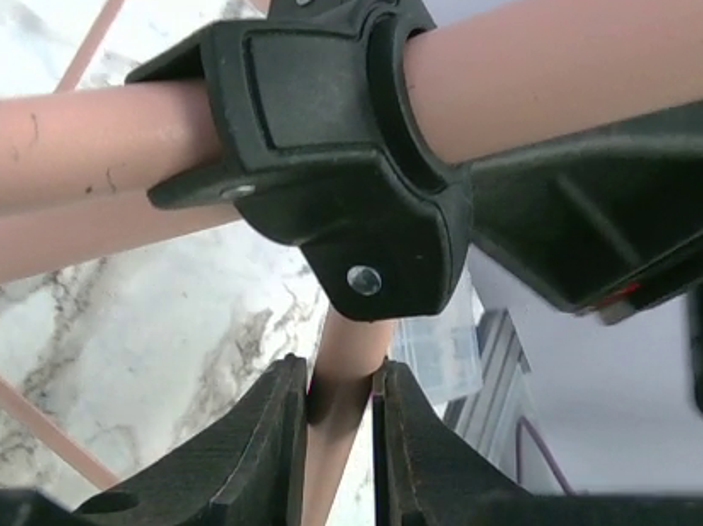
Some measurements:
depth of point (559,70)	9.2cm
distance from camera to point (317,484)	14.7cm
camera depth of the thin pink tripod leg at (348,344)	13.4cm
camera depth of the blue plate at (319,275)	not visible
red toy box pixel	red toy box not found
